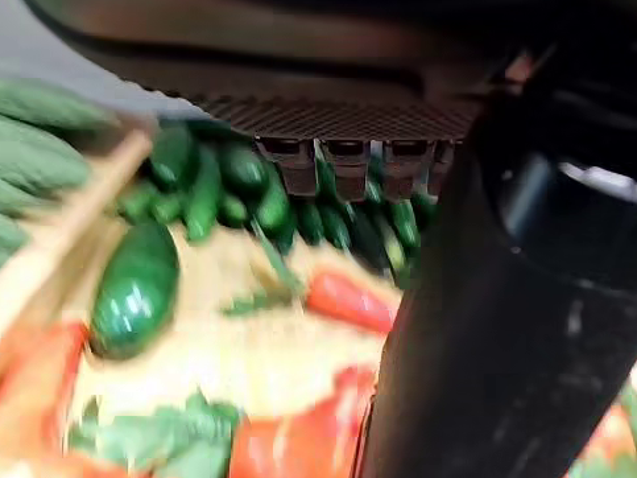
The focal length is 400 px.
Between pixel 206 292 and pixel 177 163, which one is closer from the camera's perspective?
pixel 206 292

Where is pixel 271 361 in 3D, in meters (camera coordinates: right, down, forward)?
(-0.031, 0.083, 0.280)

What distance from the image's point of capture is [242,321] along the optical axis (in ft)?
1.030

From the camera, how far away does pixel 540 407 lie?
2.31 inches

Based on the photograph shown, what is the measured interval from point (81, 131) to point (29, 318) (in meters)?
0.301

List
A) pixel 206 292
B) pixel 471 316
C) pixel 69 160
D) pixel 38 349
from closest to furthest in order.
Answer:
pixel 471 316, pixel 38 349, pixel 206 292, pixel 69 160

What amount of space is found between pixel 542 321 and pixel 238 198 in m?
0.414

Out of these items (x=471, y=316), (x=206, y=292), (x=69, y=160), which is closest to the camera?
(x=471, y=316)

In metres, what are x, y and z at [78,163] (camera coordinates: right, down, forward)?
(-0.228, -0.073, 0.425)

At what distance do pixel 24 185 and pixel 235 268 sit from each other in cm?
17.9

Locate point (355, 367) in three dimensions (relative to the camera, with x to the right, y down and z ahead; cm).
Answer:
(2.6, 8.8, 27.1)

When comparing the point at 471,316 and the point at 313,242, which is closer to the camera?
the point at 471,316

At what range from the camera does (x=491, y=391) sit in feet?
0.201

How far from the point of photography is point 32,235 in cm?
31.0

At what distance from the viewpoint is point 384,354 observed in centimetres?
8.5

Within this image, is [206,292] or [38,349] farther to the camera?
[206,292]

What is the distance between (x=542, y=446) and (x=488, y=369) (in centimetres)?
1.7

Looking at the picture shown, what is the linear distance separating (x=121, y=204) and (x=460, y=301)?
15.40 inches

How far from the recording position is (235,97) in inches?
2.84

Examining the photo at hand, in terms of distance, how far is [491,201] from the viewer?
0.055 metres

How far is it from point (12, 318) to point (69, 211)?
5.01 inches

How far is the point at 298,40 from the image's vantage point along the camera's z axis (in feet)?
0.175

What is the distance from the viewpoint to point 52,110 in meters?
0.465
